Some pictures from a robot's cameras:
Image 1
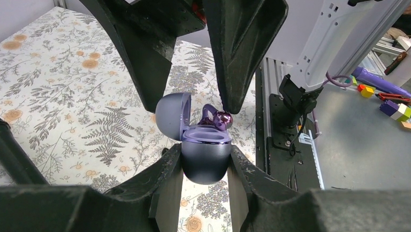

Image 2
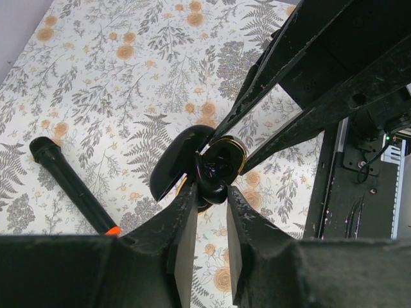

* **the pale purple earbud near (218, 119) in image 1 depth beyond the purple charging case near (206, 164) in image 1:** 1.1 in
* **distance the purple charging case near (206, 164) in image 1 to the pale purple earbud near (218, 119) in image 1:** 1.4 in
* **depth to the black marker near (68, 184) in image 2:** 20.1 in
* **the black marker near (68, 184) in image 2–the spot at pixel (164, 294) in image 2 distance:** 20.2 in
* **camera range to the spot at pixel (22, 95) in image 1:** 20.1 in
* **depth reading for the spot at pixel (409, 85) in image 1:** 40.7 in
